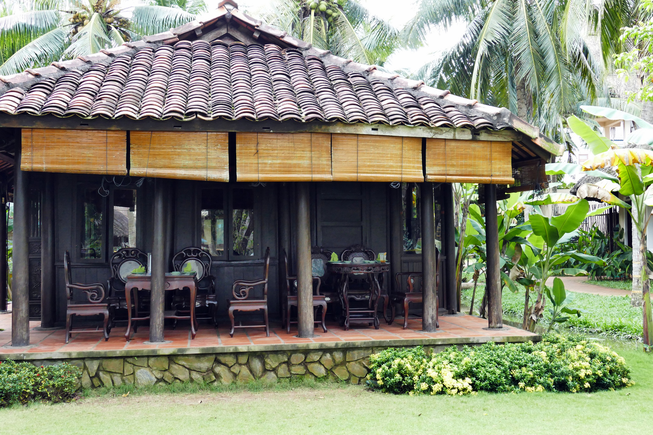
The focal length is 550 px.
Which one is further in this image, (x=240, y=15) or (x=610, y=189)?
(x=610, y=189)

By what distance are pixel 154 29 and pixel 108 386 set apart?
41.9 feet

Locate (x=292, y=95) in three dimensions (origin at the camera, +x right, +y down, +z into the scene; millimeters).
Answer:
(-410, -1450, 6539)

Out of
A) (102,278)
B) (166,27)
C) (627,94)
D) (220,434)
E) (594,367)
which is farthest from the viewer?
(166,27)

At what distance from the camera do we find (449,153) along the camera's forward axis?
6.58 metres

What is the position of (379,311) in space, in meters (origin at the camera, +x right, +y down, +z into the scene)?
(0.84, 1.48, 8.65)

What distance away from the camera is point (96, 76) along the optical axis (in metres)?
6.66

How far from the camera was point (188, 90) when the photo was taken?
6512 millimetres

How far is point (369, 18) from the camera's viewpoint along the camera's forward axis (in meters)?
18.3

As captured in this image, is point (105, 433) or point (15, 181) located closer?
point (105, 433)

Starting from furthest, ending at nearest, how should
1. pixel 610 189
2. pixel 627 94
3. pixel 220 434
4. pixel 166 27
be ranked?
pixel 166 27 → pixel 627 94 → pixel 610 189 → pixel 220 434

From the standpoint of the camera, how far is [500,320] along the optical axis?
7152 mm

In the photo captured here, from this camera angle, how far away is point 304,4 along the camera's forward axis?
55.0 ft

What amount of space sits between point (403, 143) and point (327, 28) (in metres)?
11.9

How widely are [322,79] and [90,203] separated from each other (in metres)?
3.82

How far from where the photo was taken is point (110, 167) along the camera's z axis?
5.93 m

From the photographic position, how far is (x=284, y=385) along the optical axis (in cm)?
617

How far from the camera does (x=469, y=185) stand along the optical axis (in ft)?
43.7

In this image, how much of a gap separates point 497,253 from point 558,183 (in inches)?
348

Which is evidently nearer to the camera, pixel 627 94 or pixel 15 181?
pixel 15 181

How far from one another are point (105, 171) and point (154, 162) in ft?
1.71

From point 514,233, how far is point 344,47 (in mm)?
10053

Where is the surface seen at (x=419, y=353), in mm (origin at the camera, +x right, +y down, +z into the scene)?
(1061, 1546, 6250)
